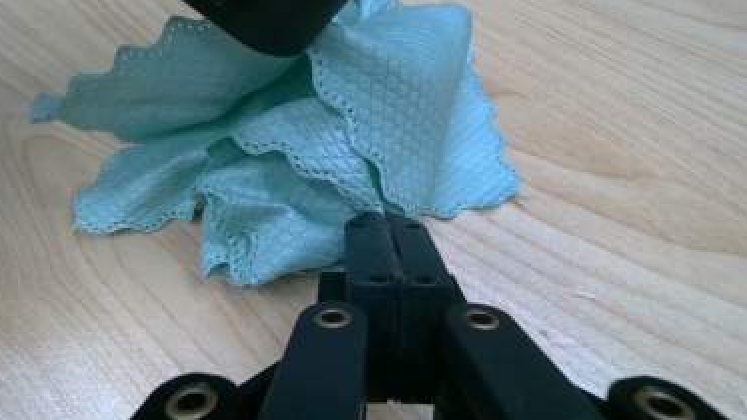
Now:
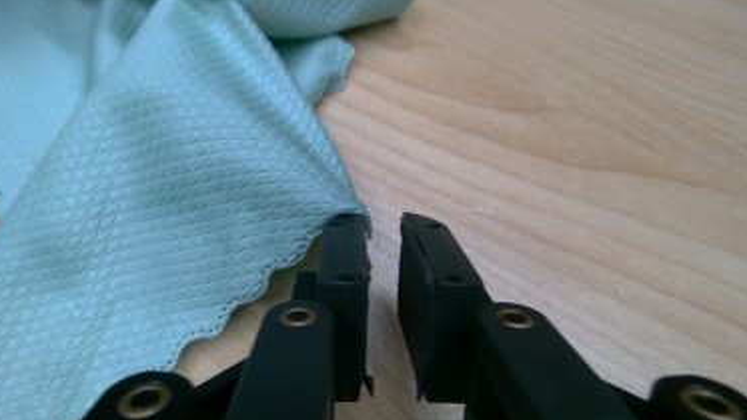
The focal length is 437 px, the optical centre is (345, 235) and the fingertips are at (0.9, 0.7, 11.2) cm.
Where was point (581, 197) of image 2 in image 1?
[690, 281]
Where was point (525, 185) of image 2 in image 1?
[627, 264]
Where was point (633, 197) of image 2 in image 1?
out of view
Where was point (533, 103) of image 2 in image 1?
[629, 167]
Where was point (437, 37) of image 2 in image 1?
[520, 85]
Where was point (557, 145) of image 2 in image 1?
[659, 218]
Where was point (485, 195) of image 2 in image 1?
[583, 273]
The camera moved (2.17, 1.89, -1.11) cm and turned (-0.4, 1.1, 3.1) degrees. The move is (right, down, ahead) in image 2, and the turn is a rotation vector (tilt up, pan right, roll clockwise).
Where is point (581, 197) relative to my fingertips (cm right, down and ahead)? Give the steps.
Match in image 1: (690, 281)
Lens distortion: small
With the camera's turn undone = (690, 281) rotated by (0.4, -1.1, -3.1) degrees = (678, 259)
Shift in x = 678 - 581 = 97 px
Pixels from centre = 678 - 345 = 333 px
Depth = (focal length · move right - pixels from centre · move ahead) / shift = (437 · 2.17 - 333 · (-1.11)) / 97 = (948.29 - (-369.63)) / 97 = 1317.92 / 97 = 13.6 cm
Right of the camera = (x - centre x) · depth / focal length = (581 - 345) · 13.6 / 437 = 7.3 cm
Down from the camera = (y - centre y) · depth / focal length = (197 - 235) · 13.6 / 437 = -1.2 cm
From the fingertips = (right, down, depth) - fingertips = (7.3, -1.2, 13.6) - (0.9, 0.7, 11.2) = (6.4, -1.9, 2.4) cm
Between the fingers? no
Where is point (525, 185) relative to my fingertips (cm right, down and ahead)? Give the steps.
Match in image 1: (627, 264)
Lens distortion: small
With the camera's turn undone = (627, 264) rotated by (0.4, -1.1, -3.1) degrees = (616, 246)
Shift in x = 616 - 525 = 91 px
Pixels from centre = 616 - 345 = 271 px
Depth = (focal length · move right - pixels from centre · move ahead) / shift = (437 · 2.17 - 271 · (-1.11)) / 91 = (948.29 - (-300.81)) / 91 = 1249.1 / 91 = 13.7 cm
Right of the camera = (x - centre x) · depth / focal length = (525 - 345) · 13.7 / 437 = 5.6 cm
Down from the camera = (y - centre y) · depth / focal length = (185 - 235) · 13.7 / 437 = -1.6 cm
From the fingertips = (right, down, depth) - fingertips = (5.6, -1.6, 13.7) - (0.9, 0.7, 11.2) = (4.7, -2.3, 2.5) cm
Between the fingers? no
